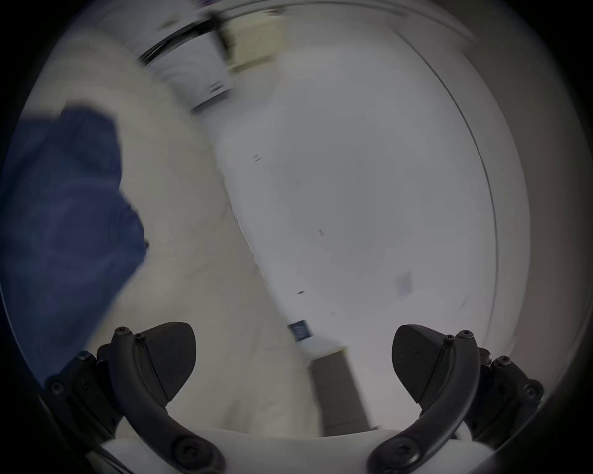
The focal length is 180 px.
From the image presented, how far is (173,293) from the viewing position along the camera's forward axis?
1.121 feet

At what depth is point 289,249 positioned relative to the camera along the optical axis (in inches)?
46.44

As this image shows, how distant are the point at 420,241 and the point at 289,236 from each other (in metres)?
1.067

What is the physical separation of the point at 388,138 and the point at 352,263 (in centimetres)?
103.0

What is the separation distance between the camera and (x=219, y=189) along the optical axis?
3.661ft

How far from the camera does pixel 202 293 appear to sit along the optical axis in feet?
1.478

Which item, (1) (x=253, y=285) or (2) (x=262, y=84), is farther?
(2) (x=262, y=84)

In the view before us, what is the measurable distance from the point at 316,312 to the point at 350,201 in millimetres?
840

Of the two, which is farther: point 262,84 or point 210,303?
point 262,84

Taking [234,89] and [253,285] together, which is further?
[234,89]

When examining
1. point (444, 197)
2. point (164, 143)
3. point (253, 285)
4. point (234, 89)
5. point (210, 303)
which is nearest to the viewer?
point (210, 303)

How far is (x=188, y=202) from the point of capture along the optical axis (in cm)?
61.2

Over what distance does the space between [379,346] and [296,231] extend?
128.1 centimetres

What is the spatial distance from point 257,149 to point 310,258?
33.45 inches

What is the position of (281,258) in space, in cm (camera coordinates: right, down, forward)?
(-10.2, 13.9, 118.2)

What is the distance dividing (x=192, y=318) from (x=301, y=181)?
1.022 meters

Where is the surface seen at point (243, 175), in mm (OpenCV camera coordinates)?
(-368, -432, 1130)

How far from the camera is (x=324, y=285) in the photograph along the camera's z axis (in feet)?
3.976

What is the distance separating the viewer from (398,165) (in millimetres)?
1154

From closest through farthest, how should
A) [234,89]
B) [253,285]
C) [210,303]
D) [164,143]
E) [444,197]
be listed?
[210,303] → [164,143] → [253,285] → [234,89] → [444,197]

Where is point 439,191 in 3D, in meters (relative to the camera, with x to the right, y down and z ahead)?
(1.254, -0.407, 1.182)

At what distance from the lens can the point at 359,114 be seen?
43.76 inches

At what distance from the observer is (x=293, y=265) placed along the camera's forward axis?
118.9cm
